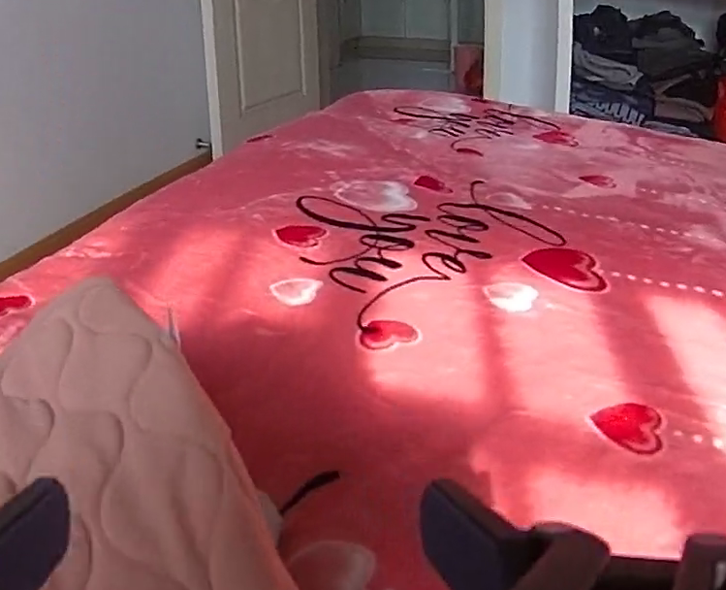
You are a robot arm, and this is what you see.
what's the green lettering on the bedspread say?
The lettering is black, not green, and it reads "love you".
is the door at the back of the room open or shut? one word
Open
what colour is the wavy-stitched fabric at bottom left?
pale peachy pink
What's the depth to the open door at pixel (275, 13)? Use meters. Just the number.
2.42
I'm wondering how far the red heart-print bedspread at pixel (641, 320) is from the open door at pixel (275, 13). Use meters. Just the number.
2.20
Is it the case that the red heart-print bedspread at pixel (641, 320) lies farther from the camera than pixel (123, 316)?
yes
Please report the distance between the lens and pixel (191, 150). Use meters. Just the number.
2.29
